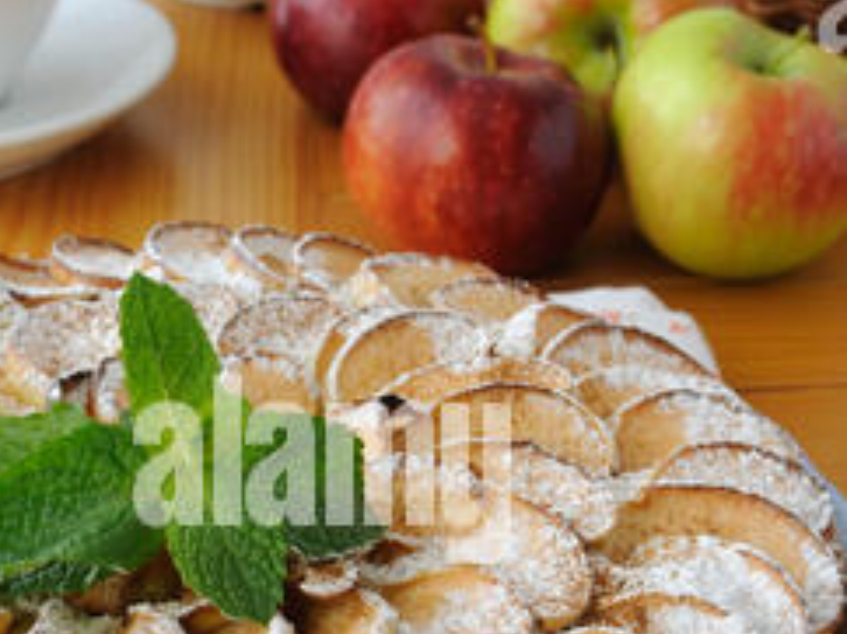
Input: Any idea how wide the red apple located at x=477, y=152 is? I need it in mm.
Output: 69 millimeters
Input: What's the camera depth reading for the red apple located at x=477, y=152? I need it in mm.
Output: 847 millimeters
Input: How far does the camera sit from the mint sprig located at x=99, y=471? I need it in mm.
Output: 630 millimeters
